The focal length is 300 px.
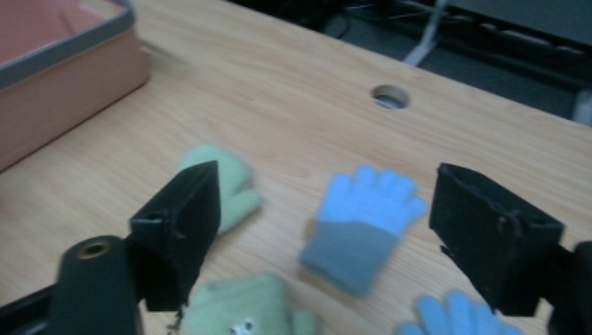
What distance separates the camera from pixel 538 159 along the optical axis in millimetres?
327

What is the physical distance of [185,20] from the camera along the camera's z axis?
486 mm

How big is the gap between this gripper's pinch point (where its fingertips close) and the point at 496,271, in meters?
0.06

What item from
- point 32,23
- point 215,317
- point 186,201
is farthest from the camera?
point 32,23

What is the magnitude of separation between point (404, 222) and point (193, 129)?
237mm

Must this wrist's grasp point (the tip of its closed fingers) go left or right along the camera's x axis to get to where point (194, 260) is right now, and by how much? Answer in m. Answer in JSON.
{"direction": "left", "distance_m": 0.034}

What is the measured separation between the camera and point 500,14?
1.27 m

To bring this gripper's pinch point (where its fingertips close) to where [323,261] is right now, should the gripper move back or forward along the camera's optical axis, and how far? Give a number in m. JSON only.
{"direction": "forward", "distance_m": 0.117}

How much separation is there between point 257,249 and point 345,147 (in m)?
0.14

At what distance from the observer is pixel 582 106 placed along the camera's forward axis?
1277mm

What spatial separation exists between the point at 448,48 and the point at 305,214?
1648 mm

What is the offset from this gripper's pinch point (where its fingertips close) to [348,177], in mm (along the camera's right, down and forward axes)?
(42, 4, 182)

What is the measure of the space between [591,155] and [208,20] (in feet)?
1.78

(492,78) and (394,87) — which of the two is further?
(492,78)

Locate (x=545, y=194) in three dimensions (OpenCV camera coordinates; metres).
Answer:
(0.247, 0.027, 0.298)

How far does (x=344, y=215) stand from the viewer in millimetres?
264

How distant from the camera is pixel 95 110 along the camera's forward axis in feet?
1.11

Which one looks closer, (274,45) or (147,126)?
(147,126)

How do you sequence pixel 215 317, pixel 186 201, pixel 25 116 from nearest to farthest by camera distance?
pixel 186 201 < pixel 215 317 < pixel 25 116

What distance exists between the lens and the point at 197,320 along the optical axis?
0.647 ft

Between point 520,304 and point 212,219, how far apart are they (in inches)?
3.12

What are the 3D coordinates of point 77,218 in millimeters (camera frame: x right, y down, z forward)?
(-190, 45, 263)

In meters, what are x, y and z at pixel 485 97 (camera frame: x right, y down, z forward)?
(0.247, -0.091, 0.393)

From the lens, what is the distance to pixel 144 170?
0.30 meters

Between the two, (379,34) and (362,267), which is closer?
(362,267)

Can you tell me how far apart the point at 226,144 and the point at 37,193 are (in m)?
0.18

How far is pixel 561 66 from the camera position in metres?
1.50
